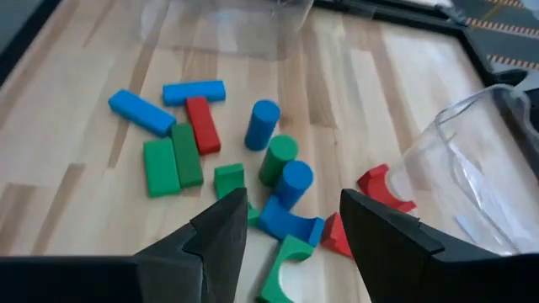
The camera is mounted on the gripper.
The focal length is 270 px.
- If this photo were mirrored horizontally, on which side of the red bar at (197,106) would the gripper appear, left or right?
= left
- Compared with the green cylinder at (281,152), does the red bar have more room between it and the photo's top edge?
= no
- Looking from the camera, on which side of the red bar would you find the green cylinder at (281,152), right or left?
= right
